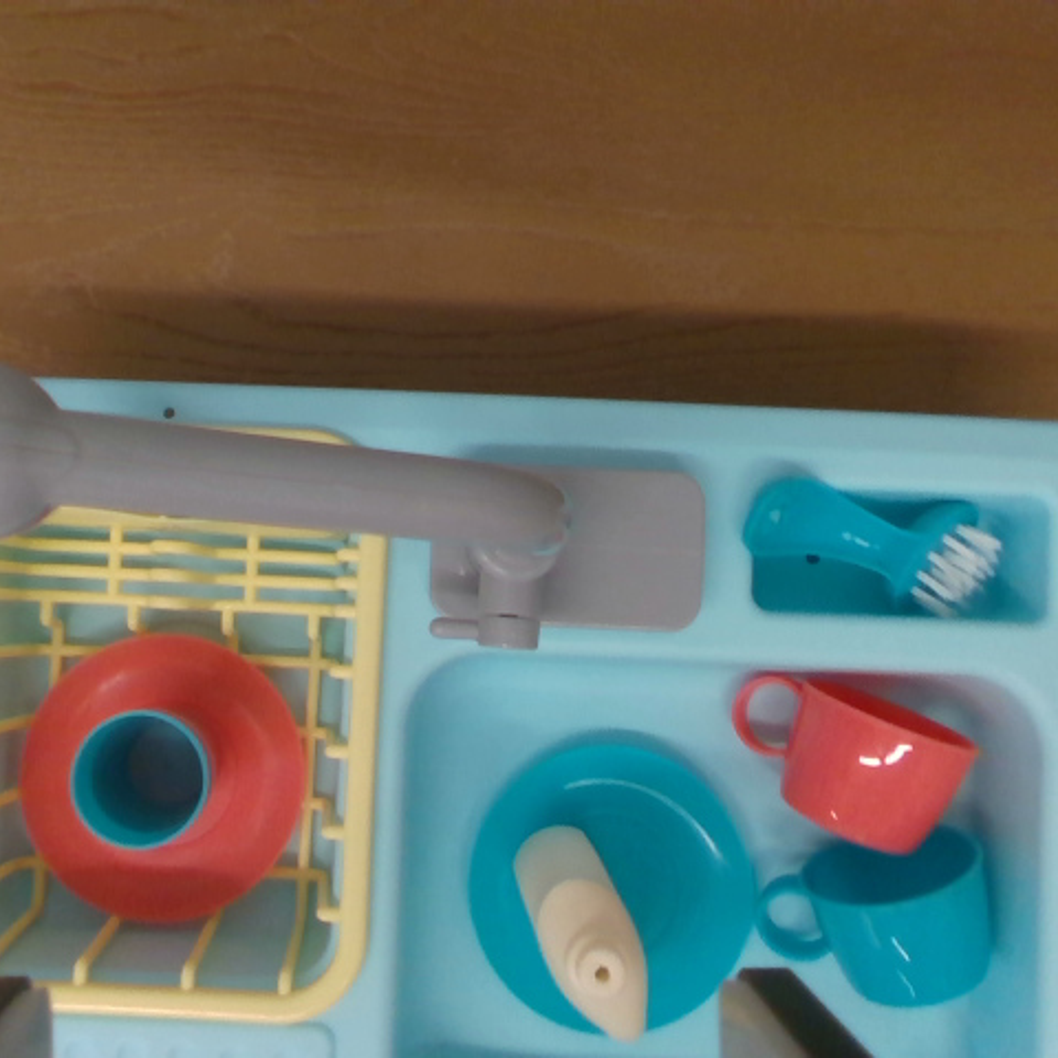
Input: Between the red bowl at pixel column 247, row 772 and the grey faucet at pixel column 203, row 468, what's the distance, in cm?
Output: About 23.9cm
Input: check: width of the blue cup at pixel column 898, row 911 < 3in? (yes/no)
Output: Yes
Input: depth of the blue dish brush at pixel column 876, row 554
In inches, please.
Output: About 17.2in
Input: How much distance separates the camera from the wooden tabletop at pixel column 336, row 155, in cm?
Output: About 53.9cm
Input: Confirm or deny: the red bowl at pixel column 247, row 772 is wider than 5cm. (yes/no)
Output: Yes
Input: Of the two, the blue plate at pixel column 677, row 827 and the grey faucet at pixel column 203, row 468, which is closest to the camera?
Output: The grey faucet
